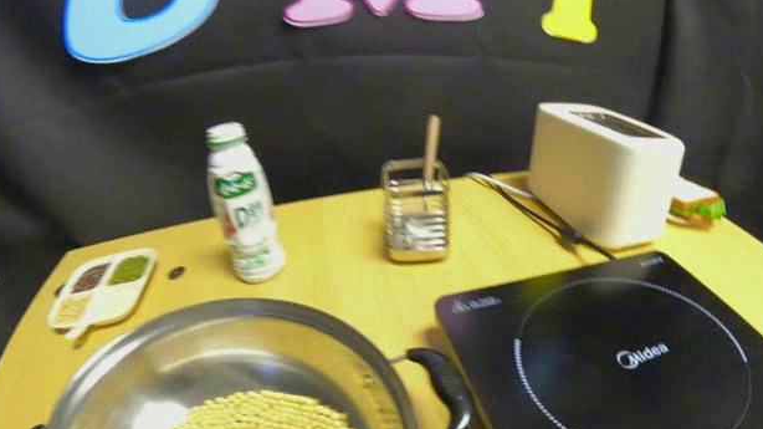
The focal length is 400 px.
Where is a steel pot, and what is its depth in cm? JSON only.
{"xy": [224, 347], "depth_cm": 29.0}
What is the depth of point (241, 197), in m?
0.37
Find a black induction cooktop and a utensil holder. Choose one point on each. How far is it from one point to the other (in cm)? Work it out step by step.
Black induction cooktop: at (660, 422), depth ≈ 22.0 cm
Utensil holder: at (411, 194), depth ≈ 46.9 cm
Difference across the image ≈ 28.5 cm
Depth difference = 46.9 − 22.0 = 24.9 cm
Distance = √(difference across the image² + depth difference²) = √(28.5² + 24.9²) = 37.8 cm
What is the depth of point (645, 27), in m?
0.70
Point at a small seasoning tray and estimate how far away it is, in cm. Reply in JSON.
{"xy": [102, 291], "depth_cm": 38.2}
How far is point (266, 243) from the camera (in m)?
0.42
